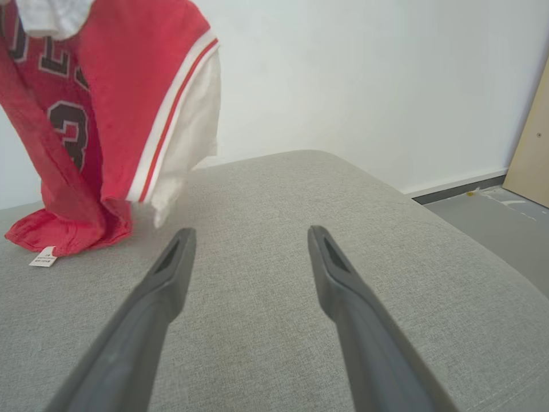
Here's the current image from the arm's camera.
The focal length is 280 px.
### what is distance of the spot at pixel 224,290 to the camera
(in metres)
0.251m

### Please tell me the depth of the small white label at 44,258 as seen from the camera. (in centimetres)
29.2cm

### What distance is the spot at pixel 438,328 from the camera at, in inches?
8.8in

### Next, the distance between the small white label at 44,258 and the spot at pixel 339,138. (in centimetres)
69.2cm

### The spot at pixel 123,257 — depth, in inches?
11.5in

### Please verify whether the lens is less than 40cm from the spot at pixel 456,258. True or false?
True

